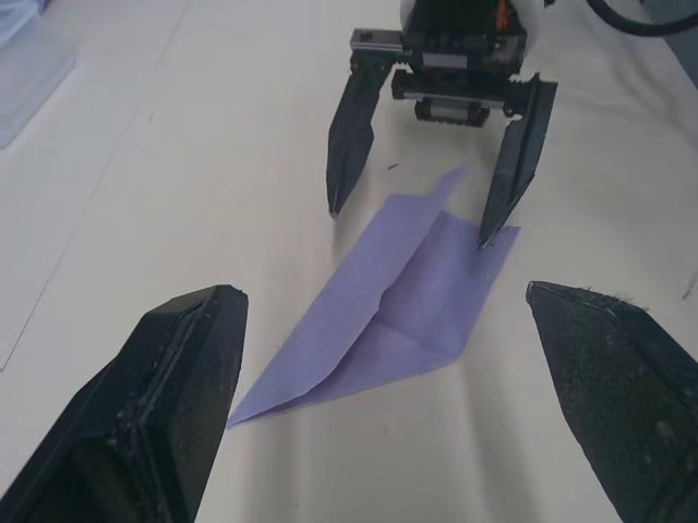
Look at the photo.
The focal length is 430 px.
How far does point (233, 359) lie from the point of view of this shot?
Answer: 91 mm
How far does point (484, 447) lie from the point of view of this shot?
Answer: 170 mm
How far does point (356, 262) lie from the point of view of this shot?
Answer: 221 mm
